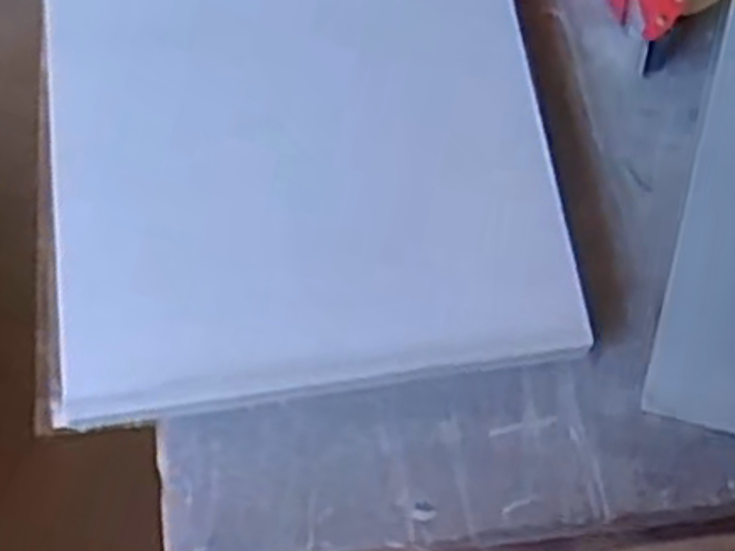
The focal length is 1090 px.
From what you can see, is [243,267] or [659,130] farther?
[659,130]

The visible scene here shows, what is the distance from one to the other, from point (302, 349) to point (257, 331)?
0.029 metres

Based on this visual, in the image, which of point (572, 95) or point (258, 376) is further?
point (572, 95)

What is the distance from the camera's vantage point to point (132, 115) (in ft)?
2.227

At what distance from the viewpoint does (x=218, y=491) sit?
657 mm

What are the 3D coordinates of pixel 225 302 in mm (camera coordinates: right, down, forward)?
(-84, 15, 651)

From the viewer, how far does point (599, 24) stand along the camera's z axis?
0.778m

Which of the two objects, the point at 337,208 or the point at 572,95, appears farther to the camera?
the point at 572,95

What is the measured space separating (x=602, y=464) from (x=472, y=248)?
0.152 meters

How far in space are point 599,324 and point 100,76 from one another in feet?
1.150

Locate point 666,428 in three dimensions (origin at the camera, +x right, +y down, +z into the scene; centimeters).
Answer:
(18.3, 9.3, 67.1)

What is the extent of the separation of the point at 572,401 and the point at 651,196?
15.5 cm

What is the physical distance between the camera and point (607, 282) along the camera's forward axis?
2.299 ft

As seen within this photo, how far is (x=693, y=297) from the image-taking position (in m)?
0.700

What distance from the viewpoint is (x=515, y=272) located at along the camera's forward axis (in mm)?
675

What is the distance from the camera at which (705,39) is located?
2.486 ft

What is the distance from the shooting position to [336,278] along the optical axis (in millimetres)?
665

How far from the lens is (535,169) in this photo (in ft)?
2.295

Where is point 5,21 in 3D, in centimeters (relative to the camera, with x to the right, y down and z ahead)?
(-50.7, -35.8, 152.8)

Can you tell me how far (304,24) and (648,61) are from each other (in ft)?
0.816

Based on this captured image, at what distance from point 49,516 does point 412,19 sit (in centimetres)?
81.5
